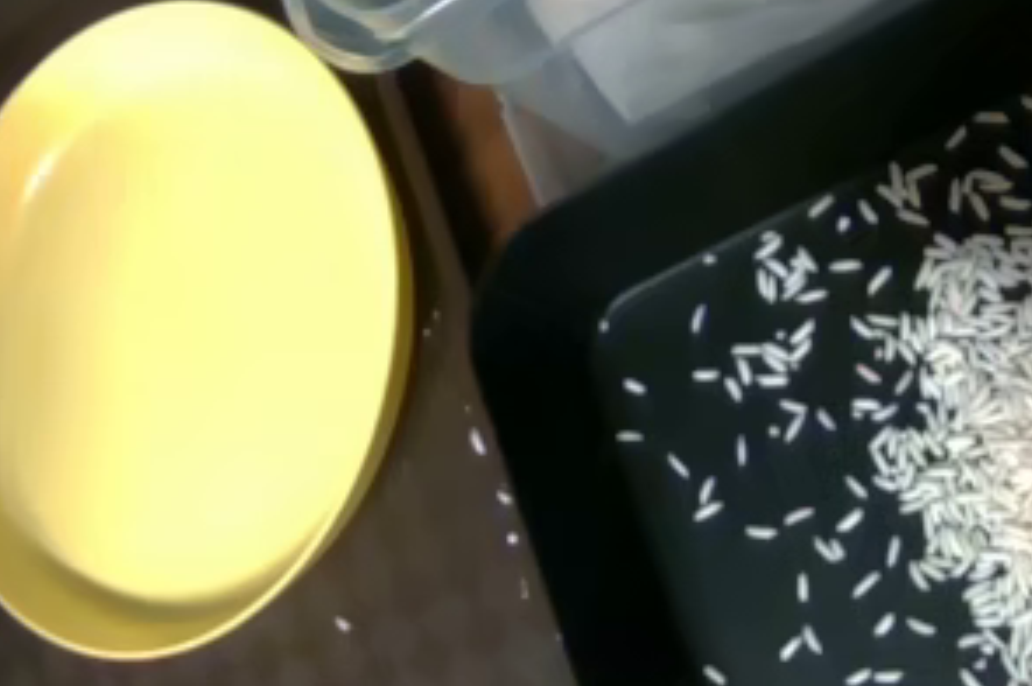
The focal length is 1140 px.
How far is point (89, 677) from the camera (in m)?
0.344
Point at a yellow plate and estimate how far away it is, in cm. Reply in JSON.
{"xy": [166, 309], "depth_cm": 33.1}
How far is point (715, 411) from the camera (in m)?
0.258
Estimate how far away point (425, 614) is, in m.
0.291
